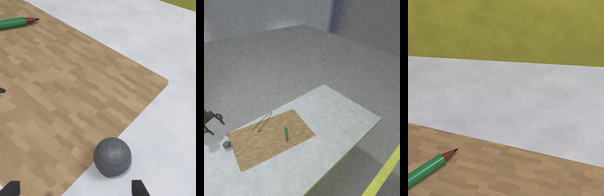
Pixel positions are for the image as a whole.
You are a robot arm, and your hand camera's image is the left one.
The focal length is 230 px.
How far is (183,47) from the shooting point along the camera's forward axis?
1.510 feet

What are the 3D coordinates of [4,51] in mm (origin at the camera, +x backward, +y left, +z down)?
(-408, 164, -82)

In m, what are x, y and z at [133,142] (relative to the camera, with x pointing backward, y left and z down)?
(-0.302, -0.046, 0.058)

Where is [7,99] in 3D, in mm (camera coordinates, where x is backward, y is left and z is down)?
(-334, 129, 2)

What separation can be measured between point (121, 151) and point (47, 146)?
0.318 feet

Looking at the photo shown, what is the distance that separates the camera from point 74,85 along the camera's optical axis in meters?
0.36

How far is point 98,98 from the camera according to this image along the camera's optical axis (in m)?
0.35

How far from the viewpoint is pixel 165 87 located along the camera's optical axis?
1.234ft

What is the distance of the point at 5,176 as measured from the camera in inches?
10.19

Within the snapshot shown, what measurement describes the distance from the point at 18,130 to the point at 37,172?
6.6 cm

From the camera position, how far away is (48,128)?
0.31 metres

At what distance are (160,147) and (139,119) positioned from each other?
0.05 m

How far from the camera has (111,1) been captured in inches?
22.46

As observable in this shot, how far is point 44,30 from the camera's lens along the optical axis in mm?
463

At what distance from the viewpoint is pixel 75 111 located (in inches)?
12.94

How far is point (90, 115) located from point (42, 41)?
19.4cm

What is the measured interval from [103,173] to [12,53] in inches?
10.64
